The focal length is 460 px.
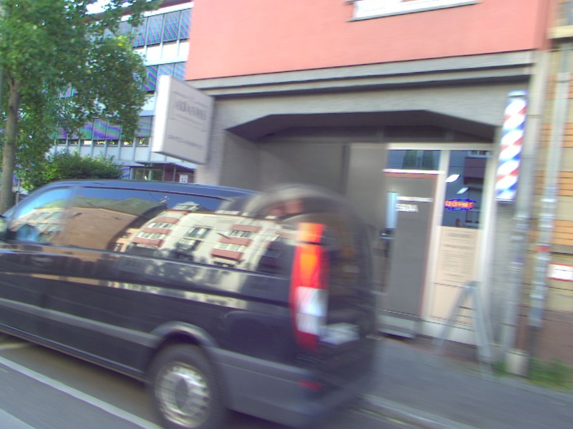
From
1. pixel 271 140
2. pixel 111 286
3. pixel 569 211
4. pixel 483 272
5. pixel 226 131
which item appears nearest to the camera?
pixel 111 286

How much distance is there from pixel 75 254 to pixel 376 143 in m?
6.02

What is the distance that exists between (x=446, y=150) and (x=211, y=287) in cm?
596

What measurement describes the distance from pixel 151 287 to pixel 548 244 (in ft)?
17.4

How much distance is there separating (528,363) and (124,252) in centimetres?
528

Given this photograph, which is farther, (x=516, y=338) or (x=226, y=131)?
(x=226, y=131)

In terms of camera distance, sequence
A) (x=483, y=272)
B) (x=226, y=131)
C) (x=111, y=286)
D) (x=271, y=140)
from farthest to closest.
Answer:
(x=271, y=140), (x=226, y=131), (x=483, y=272), (x=111, y=286)

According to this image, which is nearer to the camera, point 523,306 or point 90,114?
point 523,306

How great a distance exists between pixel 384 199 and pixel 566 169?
274cm

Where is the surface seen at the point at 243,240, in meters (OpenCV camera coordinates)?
(-0.31, 0.17, 3.19)

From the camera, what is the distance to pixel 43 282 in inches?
161

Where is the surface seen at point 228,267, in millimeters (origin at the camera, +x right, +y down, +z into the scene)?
(-409, 359, 3158)

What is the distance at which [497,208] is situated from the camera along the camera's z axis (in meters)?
6.73

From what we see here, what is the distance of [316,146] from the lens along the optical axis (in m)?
9.01

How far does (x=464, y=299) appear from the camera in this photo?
21.7 ft

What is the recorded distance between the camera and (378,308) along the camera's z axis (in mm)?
4143

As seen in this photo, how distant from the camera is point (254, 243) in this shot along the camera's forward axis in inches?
128

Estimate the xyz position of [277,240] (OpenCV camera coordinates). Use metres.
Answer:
(-0.07, 0.17, 3.13)

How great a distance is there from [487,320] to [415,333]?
1.11m

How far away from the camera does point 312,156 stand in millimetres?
9051

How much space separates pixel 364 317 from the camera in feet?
12.3

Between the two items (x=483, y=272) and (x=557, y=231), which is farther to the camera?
(x=483, y=272)

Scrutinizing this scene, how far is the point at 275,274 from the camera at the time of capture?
9.93ft
